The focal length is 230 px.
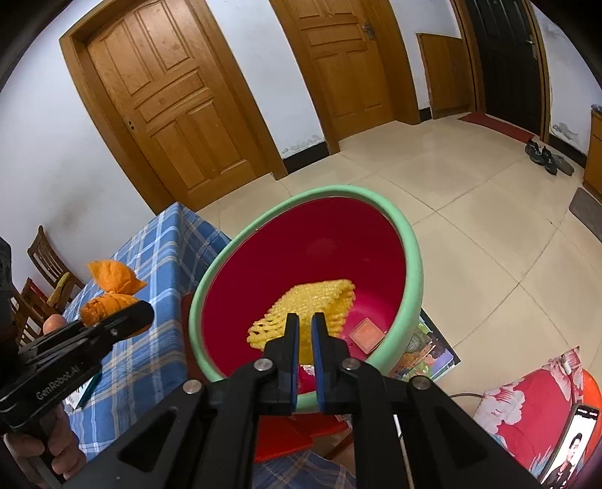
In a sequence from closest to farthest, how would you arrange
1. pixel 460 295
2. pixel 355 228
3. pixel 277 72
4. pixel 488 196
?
pixel 355 228
pixel 460 295
pixel 488 196
pixel 277 72

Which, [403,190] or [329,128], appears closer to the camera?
[403,190]

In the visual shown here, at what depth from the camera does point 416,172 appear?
1.149 metres

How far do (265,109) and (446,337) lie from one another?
5.001 feet

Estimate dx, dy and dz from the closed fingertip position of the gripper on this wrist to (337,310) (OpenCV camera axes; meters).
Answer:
(0.023, -0.003, 0.025)

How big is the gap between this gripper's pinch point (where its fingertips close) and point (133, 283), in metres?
0.139

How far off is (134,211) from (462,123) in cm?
280.5

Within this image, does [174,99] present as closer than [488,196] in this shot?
No

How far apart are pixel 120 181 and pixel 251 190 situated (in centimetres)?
98.1

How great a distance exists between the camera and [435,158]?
1.187m

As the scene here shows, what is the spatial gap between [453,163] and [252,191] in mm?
1386

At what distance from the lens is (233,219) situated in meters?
1.434

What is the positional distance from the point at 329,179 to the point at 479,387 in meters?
1.317

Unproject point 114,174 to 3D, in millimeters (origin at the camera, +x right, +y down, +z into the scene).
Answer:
(-1252, -581, 1075)

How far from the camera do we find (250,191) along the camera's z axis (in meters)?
1.613

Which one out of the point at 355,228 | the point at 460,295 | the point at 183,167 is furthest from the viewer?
the point at 183,167

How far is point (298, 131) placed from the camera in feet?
4.625

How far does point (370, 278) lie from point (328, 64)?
1.810 metres

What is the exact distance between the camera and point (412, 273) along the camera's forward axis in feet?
0.513

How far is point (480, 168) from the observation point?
0.996m

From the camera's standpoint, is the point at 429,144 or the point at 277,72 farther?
the point at 429,144

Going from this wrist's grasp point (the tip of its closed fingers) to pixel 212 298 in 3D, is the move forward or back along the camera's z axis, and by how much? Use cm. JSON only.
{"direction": "forward", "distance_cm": 13.6}

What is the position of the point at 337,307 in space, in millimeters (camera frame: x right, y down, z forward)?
(24, 31, 154)

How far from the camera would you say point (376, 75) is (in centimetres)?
144.0

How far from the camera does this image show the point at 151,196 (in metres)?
1.302

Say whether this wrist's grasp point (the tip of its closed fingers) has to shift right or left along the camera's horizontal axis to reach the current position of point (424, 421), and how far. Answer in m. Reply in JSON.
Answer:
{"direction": "right", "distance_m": 0.034}

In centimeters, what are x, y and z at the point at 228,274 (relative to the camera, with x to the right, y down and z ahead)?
(-9.6, 1.8, 29.4)
